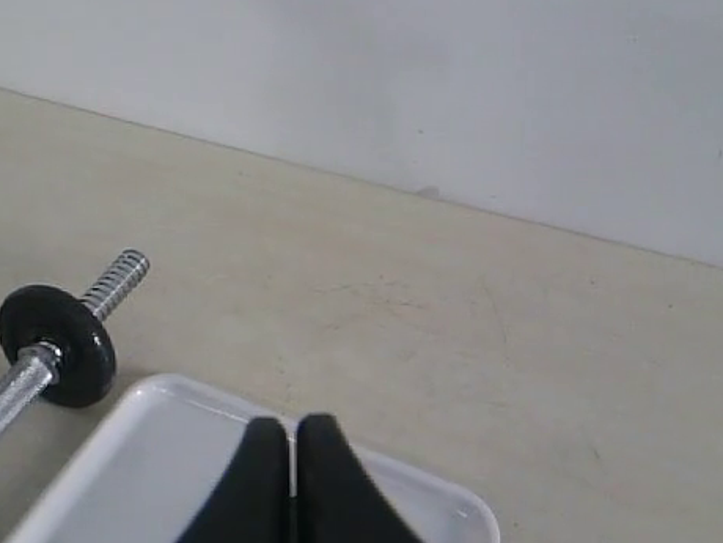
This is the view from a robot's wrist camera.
Ignoring left-right and up-down, how far ahead of the fingers along the tool axis is the tray near (109, 513) in inches? Round it. Leave out the unit.
12
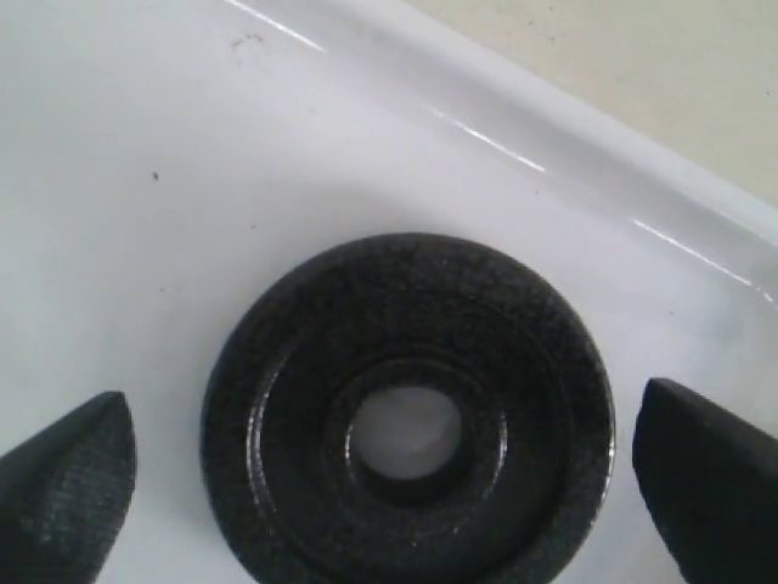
Ignoring left-right and up-down, how far ahead of the fingers along the tool axis is the black plate near (409, 419) in inches? Round it. Leave out the unit.
1
